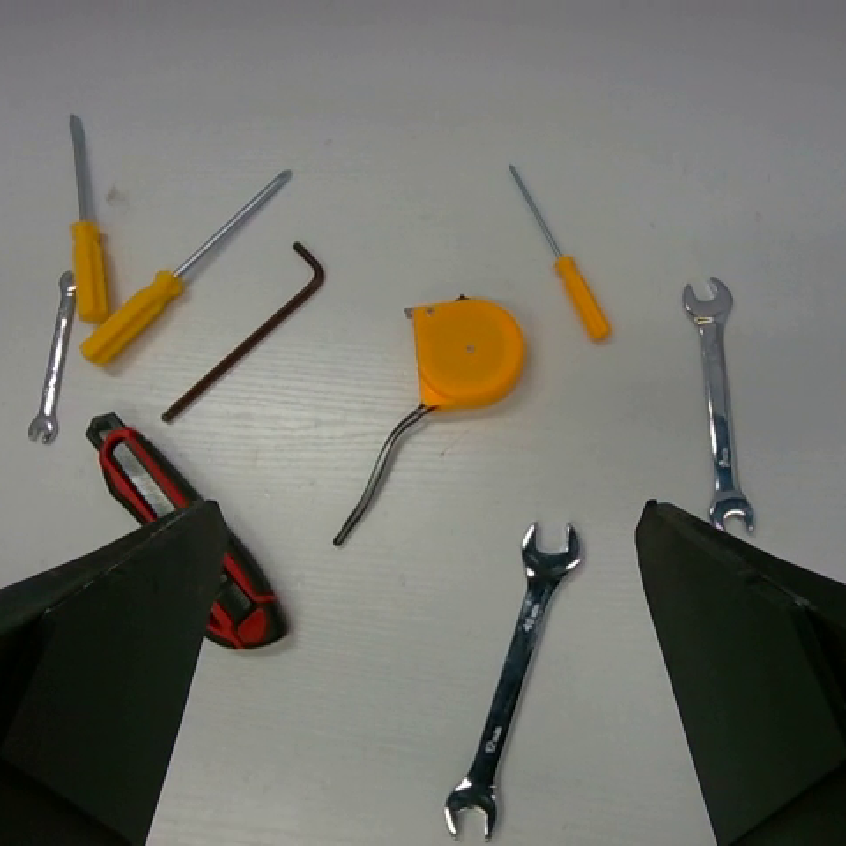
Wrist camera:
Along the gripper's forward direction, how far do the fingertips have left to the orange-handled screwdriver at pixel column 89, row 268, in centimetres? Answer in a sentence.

In the gripper's forward direction, the gap from the tips to the orange-handled screwdriver at pixel column 89, row 268 measures 25.2 centimetres.

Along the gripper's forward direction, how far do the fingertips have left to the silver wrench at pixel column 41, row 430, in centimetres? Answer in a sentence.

In the gripper's forward direction, the gap from the tips to the silver wrench at pixel column 41, row 430 measures 17.3 centimetres.

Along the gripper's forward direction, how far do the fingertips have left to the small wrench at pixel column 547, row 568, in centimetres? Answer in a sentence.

In the gripper's forward direction, the gap from the tips to the small wrench at pixel column 547, row 568 measures 8.4 centimetres.

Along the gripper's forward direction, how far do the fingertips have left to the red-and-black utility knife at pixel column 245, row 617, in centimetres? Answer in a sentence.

In the gripper's forward direction, the gap from the tips to the red-and-black utility knife at pixel column 245, row 617 measures 6.5 centimetres.

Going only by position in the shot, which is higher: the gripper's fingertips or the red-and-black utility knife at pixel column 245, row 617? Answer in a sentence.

The gripper's fingertips are higher in the shot.

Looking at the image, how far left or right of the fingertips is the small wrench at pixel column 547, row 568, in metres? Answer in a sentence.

The off-center distance of the small wrench at pixel column 547, row 568 from the gripper centerline is 0.058 metres right.

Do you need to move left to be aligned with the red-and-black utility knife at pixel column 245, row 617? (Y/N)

Y.

